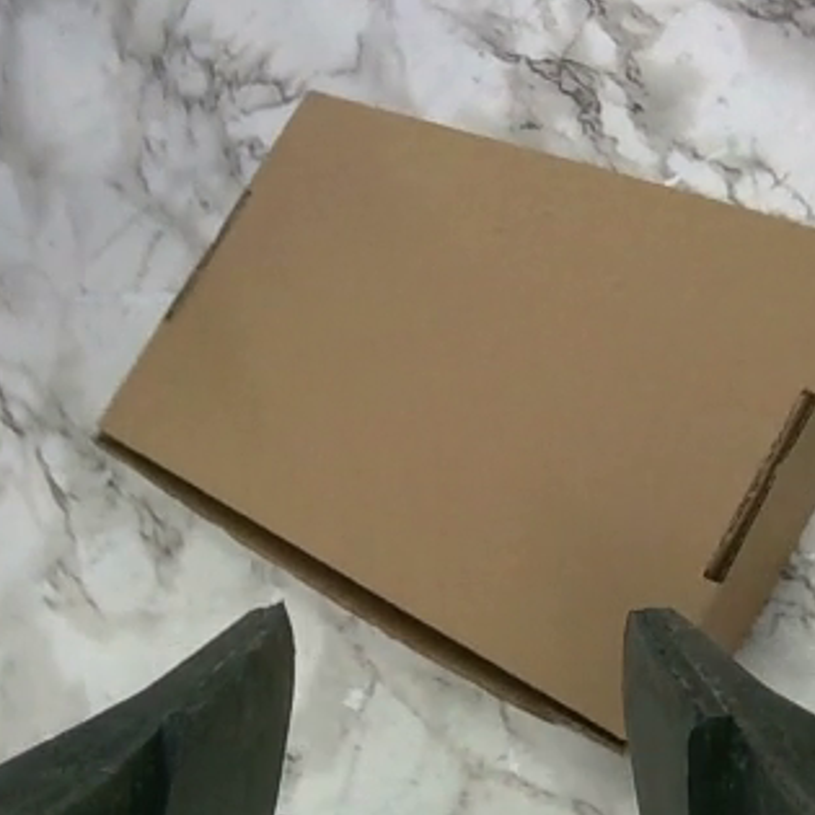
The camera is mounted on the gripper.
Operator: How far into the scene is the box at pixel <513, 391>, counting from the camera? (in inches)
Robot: I'd say 10.4 in.
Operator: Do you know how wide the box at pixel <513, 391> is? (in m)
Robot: It's about 0.134 m across.
